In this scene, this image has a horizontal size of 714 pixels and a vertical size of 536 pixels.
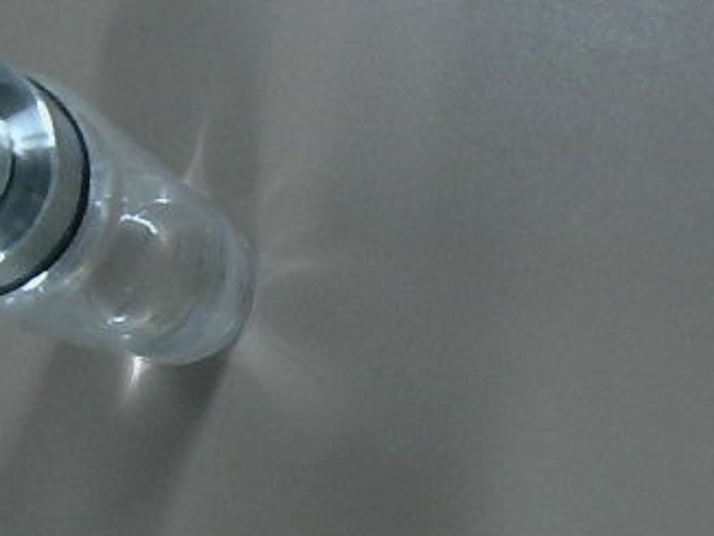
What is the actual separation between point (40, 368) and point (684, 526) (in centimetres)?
24.0

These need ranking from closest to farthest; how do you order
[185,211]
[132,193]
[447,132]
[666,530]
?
[132,193], [185,211], [666,530], [447,132]

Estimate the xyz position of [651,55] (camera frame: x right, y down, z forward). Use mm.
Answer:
(110, -80, 374)

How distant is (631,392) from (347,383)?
103 mm

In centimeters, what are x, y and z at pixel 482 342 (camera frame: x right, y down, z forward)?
(4.6, 2.7, 36.6)

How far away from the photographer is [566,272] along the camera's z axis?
36.6cm

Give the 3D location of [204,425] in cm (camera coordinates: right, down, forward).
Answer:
(-5.5, 5.7, 37.3)

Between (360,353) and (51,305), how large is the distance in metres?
0.14

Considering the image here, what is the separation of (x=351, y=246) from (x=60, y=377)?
117mm

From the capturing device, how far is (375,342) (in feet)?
1.22

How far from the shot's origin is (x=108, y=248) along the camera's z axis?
9.87 inches

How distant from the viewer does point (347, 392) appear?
1.211ft

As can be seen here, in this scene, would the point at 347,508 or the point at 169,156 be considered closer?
the point at 347,508

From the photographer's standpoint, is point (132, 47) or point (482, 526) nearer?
point (482, 526)

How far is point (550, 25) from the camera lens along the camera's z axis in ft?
1.25

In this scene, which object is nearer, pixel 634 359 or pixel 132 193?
pixel 132 193

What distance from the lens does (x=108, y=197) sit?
24.4 centimetres

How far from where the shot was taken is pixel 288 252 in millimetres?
379

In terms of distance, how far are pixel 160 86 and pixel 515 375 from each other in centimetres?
17.2

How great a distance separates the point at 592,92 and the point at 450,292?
3.63 inches

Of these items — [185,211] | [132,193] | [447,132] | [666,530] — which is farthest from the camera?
[447,132]

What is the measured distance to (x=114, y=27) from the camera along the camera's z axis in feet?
1.31

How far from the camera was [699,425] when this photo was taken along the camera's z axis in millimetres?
353
